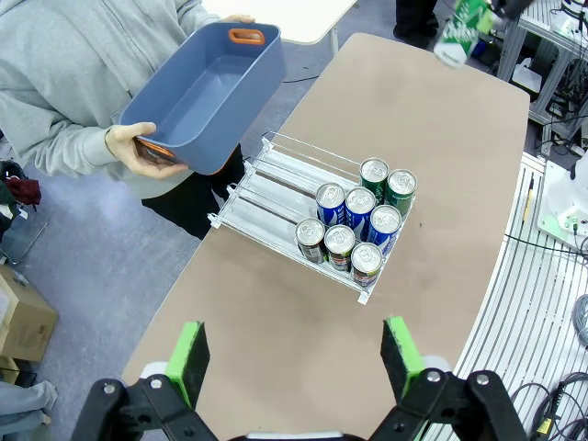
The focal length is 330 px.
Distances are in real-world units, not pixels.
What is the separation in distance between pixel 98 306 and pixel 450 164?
187.2cm

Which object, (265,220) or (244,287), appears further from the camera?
(265,220)

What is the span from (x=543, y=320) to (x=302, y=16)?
1.22 metres

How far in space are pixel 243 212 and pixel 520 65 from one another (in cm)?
198.9

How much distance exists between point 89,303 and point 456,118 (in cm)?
200.5

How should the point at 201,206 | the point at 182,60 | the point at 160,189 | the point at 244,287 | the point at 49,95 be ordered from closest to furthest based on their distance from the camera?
the point at 49,95 → the point at 182,60 → the point at 244,287 → the point at 160,189 → the point at 201,206

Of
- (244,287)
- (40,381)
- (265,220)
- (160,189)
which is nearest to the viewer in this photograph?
(244,287)

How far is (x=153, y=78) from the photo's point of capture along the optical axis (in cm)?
50.9

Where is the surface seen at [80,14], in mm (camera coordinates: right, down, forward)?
(-372, -362, 401)

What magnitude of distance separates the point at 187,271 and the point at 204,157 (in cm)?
31.7

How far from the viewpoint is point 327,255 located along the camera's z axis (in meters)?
0.60

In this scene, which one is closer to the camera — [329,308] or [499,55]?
[329,308]

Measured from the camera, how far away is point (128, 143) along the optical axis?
463mm

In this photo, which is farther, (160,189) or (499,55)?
(499,55)

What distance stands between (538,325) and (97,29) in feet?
3.77

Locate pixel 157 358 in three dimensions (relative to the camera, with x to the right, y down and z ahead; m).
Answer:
(-0.297, 0.292, 0.630)

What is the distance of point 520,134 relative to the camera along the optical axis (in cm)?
71.4

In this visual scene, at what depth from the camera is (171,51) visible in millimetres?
579

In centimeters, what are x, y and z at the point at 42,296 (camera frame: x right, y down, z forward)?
(-169.5, 49.0, 172.3)

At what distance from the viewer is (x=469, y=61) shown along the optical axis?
1.99 metres

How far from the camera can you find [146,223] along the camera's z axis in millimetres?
1812

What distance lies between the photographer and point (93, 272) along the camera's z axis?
1734mm

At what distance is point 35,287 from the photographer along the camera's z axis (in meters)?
1.76
